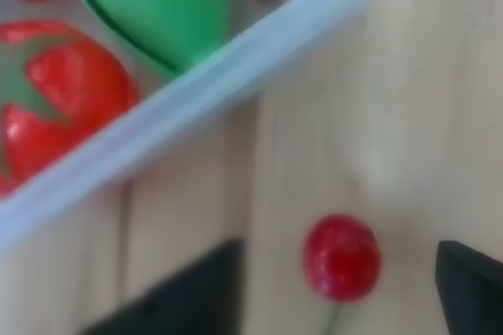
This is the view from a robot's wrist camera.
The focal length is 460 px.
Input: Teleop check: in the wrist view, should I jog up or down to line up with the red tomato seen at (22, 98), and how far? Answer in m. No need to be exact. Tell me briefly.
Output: 0.04m up in the tool frame.
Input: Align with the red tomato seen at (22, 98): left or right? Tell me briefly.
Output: Confirmed: left.
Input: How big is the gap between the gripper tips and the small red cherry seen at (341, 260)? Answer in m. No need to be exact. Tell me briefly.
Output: Looks like 0.03m.
